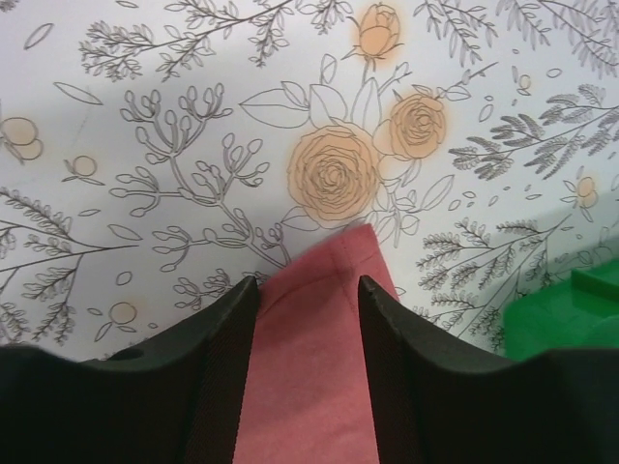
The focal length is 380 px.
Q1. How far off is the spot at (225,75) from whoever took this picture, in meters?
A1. It's about 0.132 meters away.

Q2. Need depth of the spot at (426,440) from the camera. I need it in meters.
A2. That's 0.065 meters.

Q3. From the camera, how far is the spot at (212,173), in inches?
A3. 5.5 inches, roughly.

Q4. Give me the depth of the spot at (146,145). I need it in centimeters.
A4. 13.0 centimeters or so.

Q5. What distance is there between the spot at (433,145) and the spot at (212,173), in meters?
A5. Roughly 0.093 meters in a straight line.

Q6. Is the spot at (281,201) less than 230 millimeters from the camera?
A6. Yes

